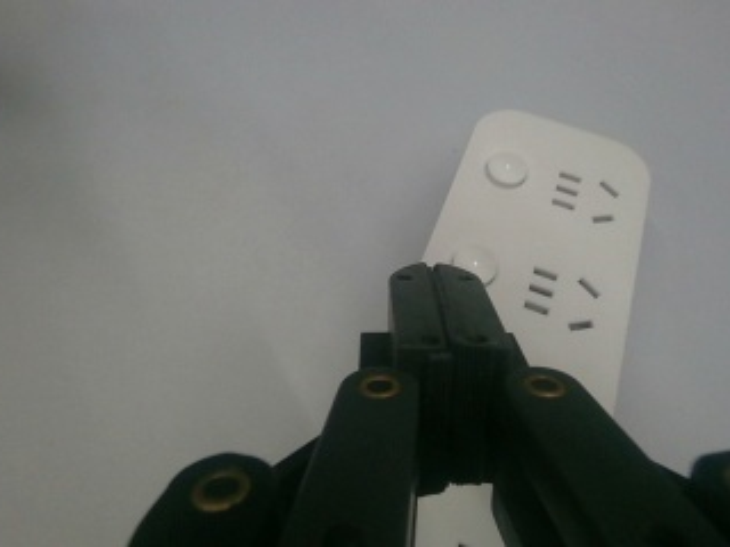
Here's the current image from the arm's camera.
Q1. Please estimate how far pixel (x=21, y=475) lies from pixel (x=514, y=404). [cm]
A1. 16 cm

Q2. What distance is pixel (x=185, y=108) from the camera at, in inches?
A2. 9 in

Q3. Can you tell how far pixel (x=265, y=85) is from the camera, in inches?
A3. 9 in

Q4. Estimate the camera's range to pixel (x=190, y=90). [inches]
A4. 9 in

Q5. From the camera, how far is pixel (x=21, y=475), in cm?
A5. 16 cm

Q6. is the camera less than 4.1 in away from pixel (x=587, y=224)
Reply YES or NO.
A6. NO

